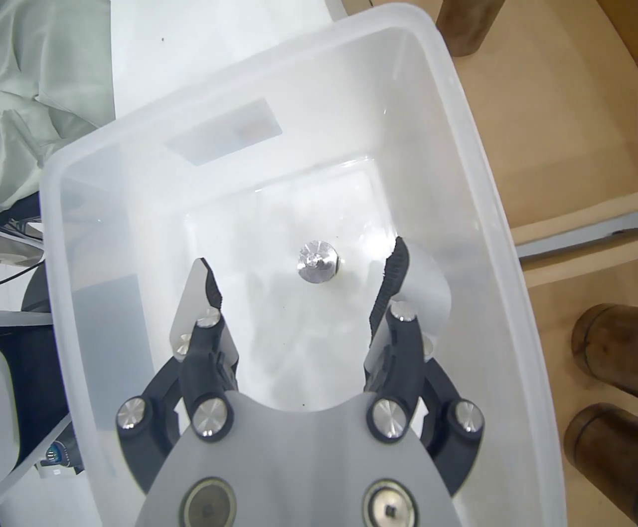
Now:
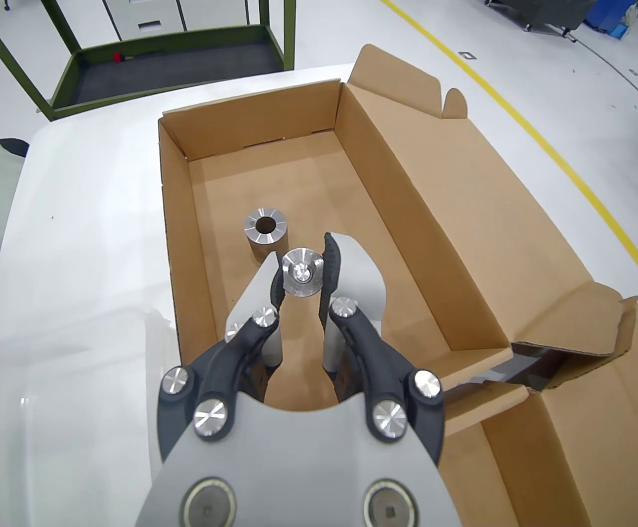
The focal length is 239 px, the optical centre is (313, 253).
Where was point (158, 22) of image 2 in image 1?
out of view
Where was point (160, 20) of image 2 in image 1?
out of view
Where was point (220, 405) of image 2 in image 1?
on the gripper
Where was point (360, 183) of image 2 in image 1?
out of view
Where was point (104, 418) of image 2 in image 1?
[276, 237]
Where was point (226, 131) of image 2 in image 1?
out of view
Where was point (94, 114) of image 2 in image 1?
out of view
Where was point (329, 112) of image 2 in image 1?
out of view
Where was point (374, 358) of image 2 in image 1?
on the gripper
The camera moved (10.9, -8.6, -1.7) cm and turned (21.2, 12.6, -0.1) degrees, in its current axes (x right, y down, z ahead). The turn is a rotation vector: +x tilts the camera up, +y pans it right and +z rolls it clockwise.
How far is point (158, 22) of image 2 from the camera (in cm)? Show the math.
Same point in image 1: out of view, so can't triangulate
Depth ≈ 117.2 cm
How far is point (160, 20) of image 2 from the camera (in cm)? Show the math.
Same point in image 1: out of view, so can't triangulate
Depth ≈ 116.9 cm
